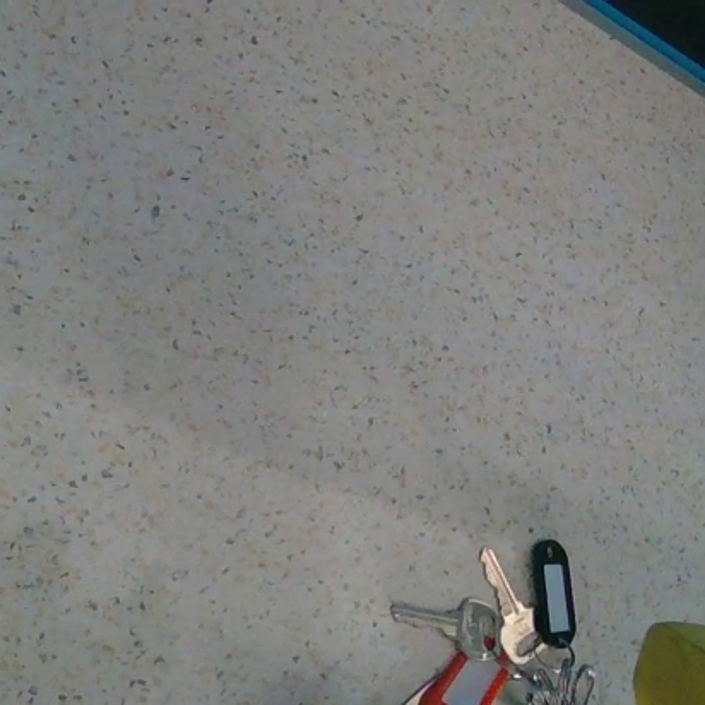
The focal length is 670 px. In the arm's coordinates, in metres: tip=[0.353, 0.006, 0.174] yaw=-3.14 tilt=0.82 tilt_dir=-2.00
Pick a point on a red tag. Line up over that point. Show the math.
Red tag: pixel (461, 693)
Going straight down, the gripper lands at: (124, 609)
Offset right in the image ≈ 0.142 m
Offset up in the image ≈ -0.036 m
Image right, in the arm's axes = (cos(yaw), sin(yaw)) = (cos(-3.14), sin(-3.14)) = (-1.000, -0.002)
Image up, in the arm's axes = (-sin(yaw), cos(yaw)) = (0.002, -1.000)
Move = offset right · image right + offset up · image up = 0.142 · (-1.000, -0.002) + (-0.036) · (0.002, -1.000) = (-0.142, 0.036) m
New position = tip + move = (0.353, 0.006) + (-0.142, 0.036) = (0.211, 0.042) m
Length of the move = √((-0.142)² + 0.036²) = 0.146 m
Already lined up (within 0.02 m)? 0.146 ≥ 0.02, so no
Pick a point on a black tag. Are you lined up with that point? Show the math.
Black tag: pixel (551, 594)
Going straight down, the gripper lands at: (124, 609)
Offset right in the image ≈ 0.190 m
Offset up in the image ≈ 0.005 m
Image right, in the arm's axes = (cos(yaw), sin(yaw)) = (cos(-3.14), sin(-3.14)) = (-1.000, -0.002)
Image up, in the arm's axes = (-sin(yaw), cos(yaw)) = (0.002, -1.000)
Move = offset right · image right + offset up · image up = 0.190 · (-1.000, -0.002) + 0.005 · (0.002, -1.000) = (-0.190, -0.005) m
New position = tip + move = (0.353, 0.006) + (-0.190, -0.005) = (0.163, 0.001) m
Length of the move = √((-0.190)² + (-0.005)²) = 0.190 m
Lined up (within 0.02 m)? 0.190 ≥ 0.02, so no
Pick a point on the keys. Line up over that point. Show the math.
Keys: pixel (486, 637)
Going straight down, the gripper lands at: (124, 609)
Offset right in the image ≈ 0.156 m
Offset up in the image ≈ -0.013 m
Image right, in the arm's axes = (cos(yaw), sin(yaw)) = (cos(-3.14), sin(-3.14)) = (-1.000, -0.002)
Image up, in the arm's axes = (-sin(yaw), cos(yaw)) = (0.002, -1.000)
Move = offset right · image right + offset up · image up = 0.156 · (-1.000, -0.002) + (-0.013) · (0.002, -1.000) = (-0.156, 0.013) m
New position = tip + move = (0.353, 0.006) + (-0.156, 0.013) = (0.197, 0.019) m
Length of the move = √((-0.156)² + 0.013²) = 0.157 m
Already lined up (within 0.02 m)? 0.157 ≥ 0.02, so no
